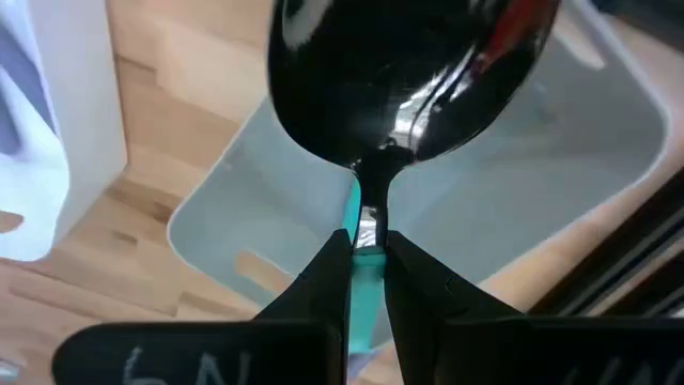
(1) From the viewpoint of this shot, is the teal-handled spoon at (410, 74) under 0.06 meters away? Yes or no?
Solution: No
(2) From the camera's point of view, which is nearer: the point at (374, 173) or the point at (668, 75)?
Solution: The point at (374, 173)
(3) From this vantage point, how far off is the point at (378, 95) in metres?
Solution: Approximately 0.091 meters
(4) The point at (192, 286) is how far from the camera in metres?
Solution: Approximately 0.309 meters
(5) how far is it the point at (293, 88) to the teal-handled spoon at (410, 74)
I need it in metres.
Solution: Approximately 0.031 meters
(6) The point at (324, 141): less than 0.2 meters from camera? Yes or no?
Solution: Yes
